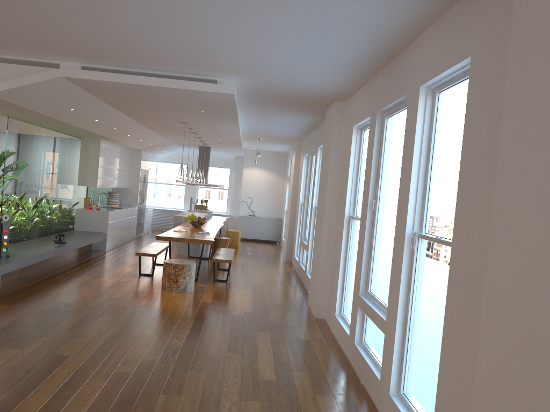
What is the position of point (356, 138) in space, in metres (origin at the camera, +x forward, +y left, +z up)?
(5.28, -0.91, 0.75)

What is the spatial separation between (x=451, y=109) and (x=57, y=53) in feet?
12.5

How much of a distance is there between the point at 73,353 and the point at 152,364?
0.70 meters

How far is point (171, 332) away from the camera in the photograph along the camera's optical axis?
4.87 m

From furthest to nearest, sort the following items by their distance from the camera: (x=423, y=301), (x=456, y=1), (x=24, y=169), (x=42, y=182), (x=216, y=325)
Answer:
(x=42, y=182)
(x=24, y=169)
(x=216, y=325)
(x=423, y=301)
(x=456, y=1)

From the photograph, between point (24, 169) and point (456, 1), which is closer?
point (456, 1)

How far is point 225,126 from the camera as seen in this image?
308 inches

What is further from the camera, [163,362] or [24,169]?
[24,169]

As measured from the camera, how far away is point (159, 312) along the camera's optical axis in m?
5.57

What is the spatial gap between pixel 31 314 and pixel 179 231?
10.7ft

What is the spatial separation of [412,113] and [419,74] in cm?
27

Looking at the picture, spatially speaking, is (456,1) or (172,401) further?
(172,401)

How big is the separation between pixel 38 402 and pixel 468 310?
276cm

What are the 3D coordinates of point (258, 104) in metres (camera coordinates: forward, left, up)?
(6.59, 0.23, 1.40)

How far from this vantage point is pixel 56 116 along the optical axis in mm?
6553

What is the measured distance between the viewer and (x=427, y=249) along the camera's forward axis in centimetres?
305

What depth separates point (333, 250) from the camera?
19.1 ft

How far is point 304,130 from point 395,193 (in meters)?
5.19

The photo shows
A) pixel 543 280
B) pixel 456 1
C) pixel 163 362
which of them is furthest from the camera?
pixel 163 362

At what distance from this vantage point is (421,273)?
3103 mm

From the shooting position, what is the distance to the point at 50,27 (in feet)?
12.8

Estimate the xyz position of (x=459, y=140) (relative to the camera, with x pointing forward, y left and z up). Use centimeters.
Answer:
(281, -109, 38)

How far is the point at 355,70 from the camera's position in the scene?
4.35 metres
